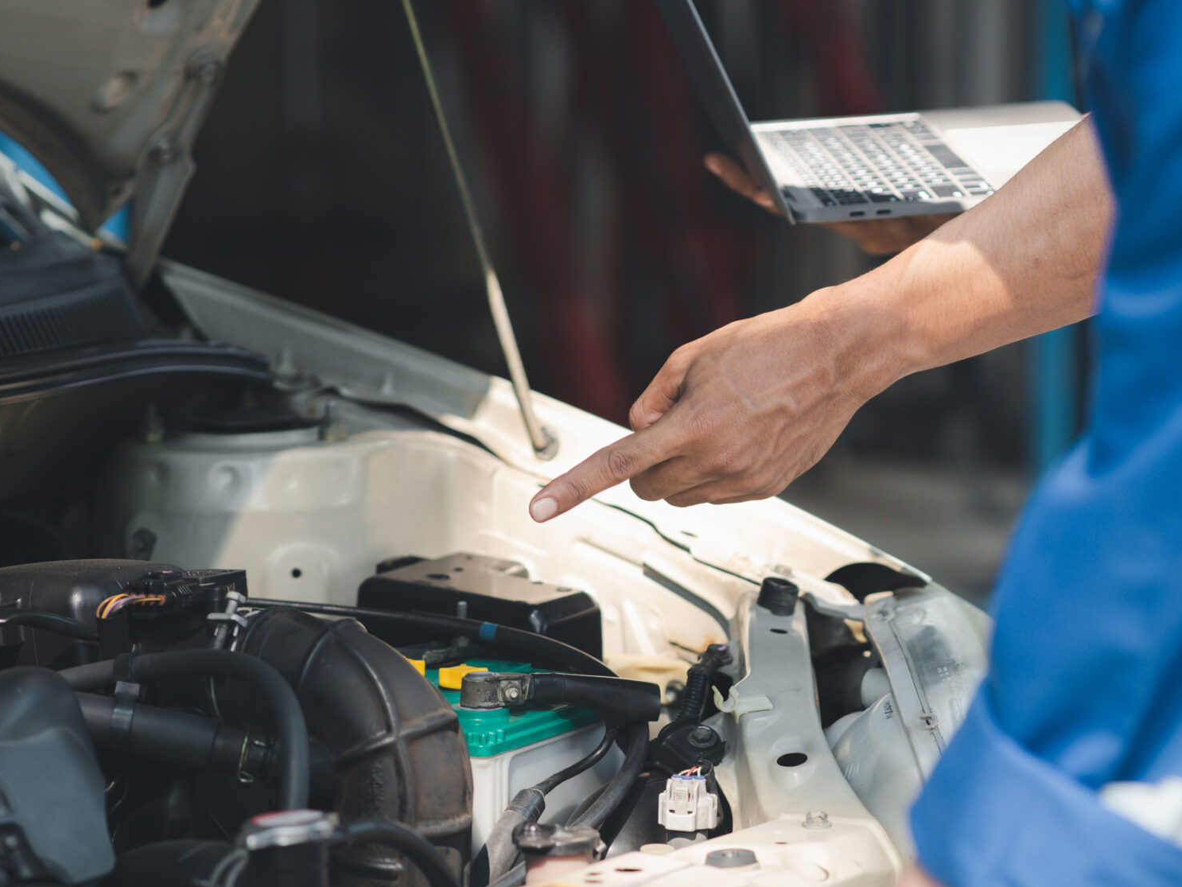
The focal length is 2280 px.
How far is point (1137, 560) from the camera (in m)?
0.803
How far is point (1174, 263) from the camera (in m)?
0.807
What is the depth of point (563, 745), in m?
1.381
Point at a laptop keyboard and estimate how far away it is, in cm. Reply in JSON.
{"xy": [880, 163], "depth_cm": 154.6}
